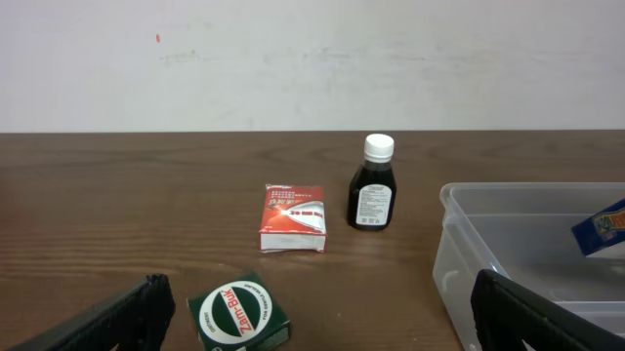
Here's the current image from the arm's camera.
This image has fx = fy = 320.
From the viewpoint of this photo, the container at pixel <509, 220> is 28.7 centimeters away.
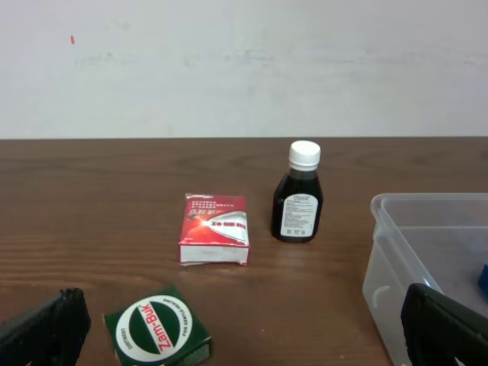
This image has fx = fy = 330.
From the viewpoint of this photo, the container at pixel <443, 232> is 28.6 centimeters away.
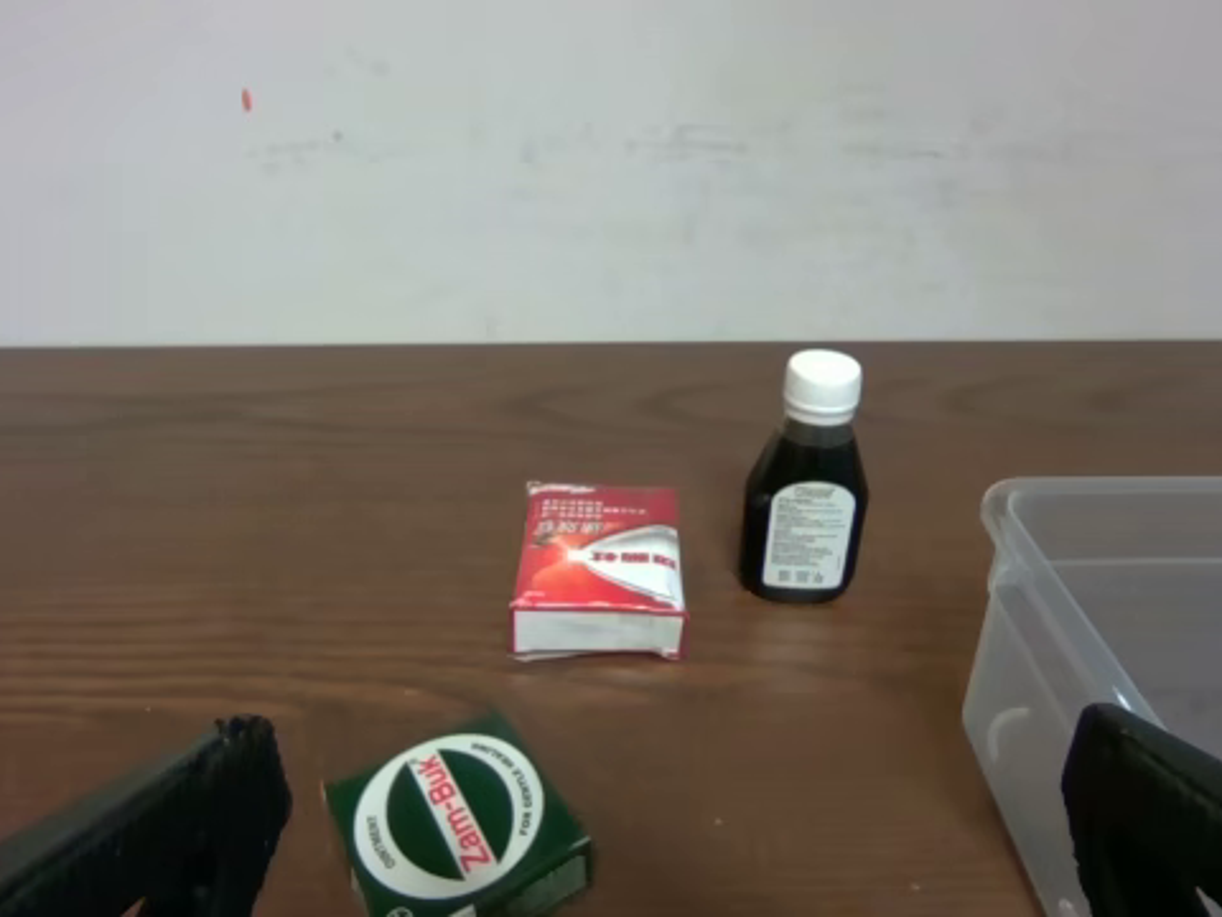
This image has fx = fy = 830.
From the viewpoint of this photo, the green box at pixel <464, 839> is 24.0 centimeters away.
